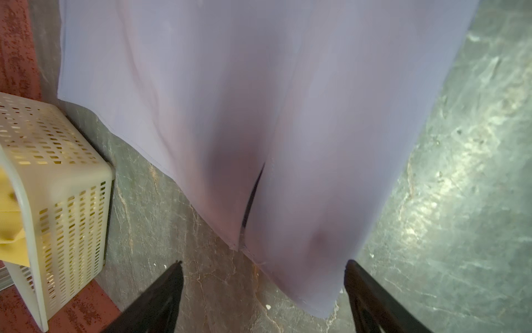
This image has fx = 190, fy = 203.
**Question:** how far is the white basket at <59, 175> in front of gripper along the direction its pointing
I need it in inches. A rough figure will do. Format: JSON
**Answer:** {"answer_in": 6}

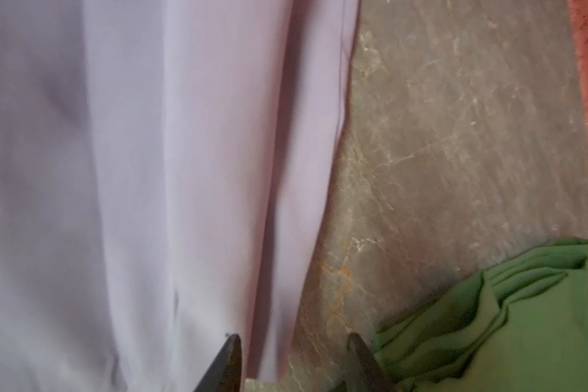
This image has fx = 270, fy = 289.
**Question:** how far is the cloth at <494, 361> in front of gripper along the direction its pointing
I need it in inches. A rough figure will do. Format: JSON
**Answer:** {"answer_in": 2}

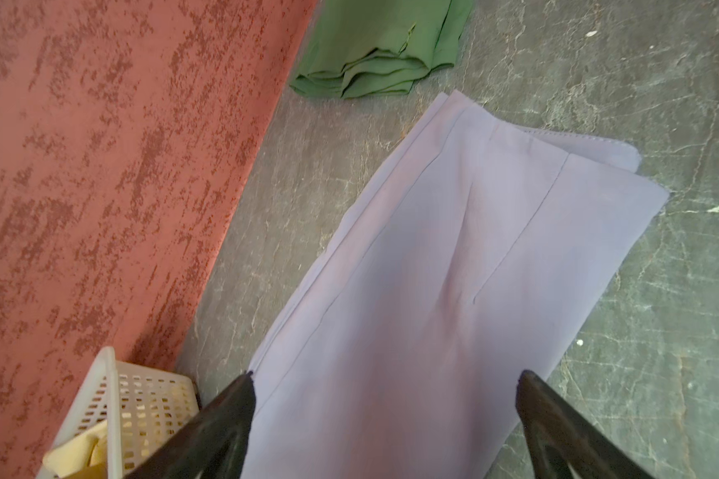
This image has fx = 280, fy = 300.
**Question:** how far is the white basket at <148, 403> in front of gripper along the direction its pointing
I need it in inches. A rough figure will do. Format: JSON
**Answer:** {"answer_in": 5}

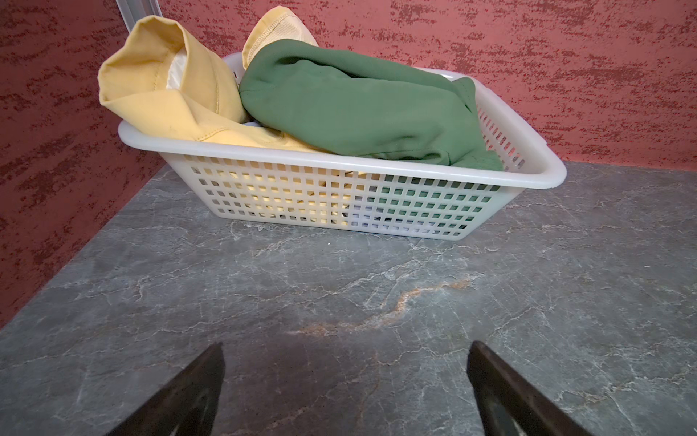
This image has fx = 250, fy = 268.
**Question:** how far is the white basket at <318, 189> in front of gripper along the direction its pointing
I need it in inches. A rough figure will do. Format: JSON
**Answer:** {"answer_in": 5}

